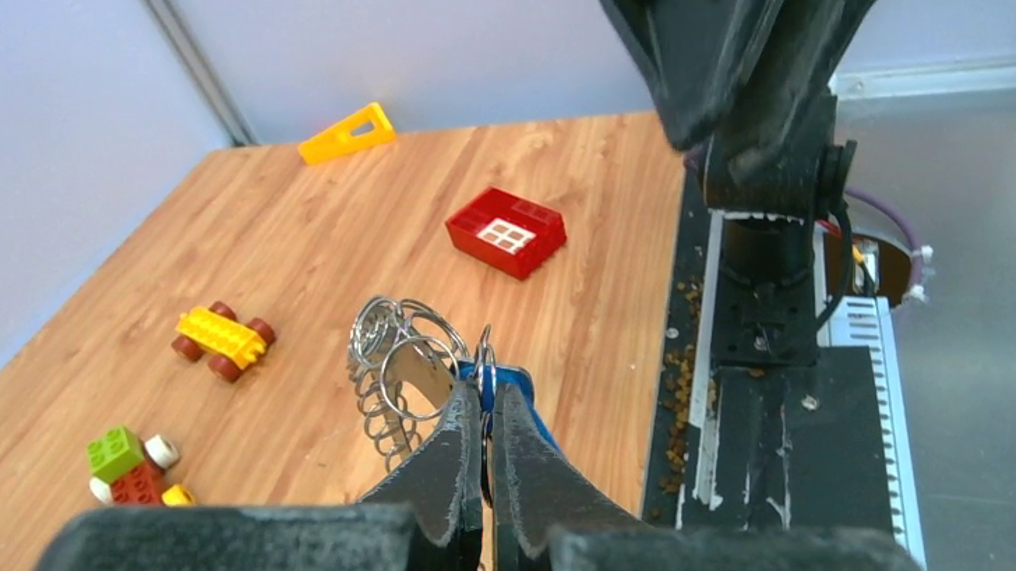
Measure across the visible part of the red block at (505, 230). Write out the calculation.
Physical span ≈ 7.1 cm
Endpoints: (490, 264), (521, 198)
Apparent span = sqrt((521 - 490)^2 + (264 - 198)^2) = 73 px
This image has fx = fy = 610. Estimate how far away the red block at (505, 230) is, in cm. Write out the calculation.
Distance from the camera = focal length * physical span / apparent span = 610 * 7.1 / 73 = 59.3 cm
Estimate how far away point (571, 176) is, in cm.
63.7
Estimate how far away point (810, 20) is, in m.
0.129
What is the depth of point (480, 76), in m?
0.770
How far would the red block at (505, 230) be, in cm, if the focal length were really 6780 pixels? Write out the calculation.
Distance from the camera = focal length * physical span / apparent span = 6780 * 7.1 / 73 = 659.4 cm
